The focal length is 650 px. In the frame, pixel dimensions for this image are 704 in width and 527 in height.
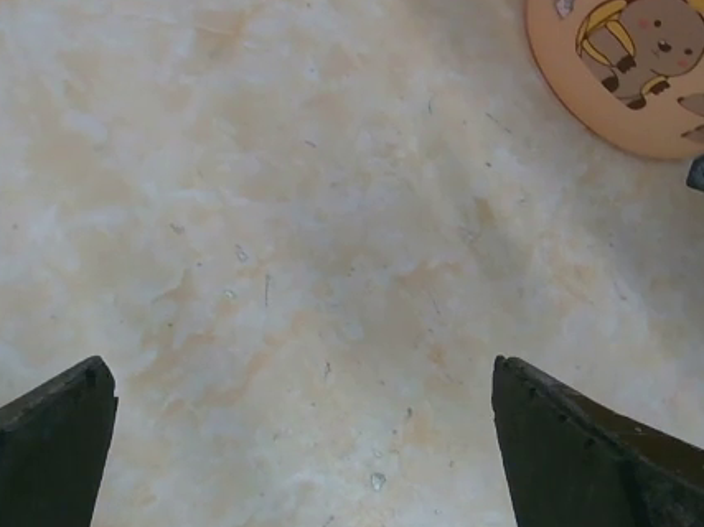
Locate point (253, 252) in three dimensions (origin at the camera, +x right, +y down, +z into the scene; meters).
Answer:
(-0.057, -0.006, 0.365)

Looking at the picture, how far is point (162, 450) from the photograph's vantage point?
1.005ft

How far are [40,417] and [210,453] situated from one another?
0.733ft

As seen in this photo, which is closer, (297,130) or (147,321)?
(147,321)

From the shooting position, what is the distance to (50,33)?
0.363m

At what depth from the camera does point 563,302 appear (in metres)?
0.444

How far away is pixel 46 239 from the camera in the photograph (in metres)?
0.320

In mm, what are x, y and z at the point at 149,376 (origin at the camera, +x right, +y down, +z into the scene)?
(-103, 57, 316)

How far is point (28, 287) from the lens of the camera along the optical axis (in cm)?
30.8

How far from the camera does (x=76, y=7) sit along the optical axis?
377 millimetres

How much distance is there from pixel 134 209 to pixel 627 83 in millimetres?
342

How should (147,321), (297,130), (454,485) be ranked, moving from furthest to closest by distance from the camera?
(297,130)
(454,485)
(147,321)

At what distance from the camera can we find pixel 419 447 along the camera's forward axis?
1.189 ft

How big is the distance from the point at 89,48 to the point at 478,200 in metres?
0.264

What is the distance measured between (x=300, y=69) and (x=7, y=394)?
0.875 ft

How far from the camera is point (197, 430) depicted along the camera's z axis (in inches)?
12.46

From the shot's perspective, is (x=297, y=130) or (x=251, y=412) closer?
(x=251, y=412)

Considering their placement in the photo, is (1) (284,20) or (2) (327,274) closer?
(2) (327,274)

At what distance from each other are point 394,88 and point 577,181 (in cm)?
15.5

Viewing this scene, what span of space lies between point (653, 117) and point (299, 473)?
1.143 ft

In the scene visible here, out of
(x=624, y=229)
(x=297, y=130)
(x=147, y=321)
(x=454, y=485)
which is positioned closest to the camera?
(x=147, y=321)

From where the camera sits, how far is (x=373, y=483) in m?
0.344

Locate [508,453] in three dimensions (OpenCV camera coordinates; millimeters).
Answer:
(33, 40, 136)
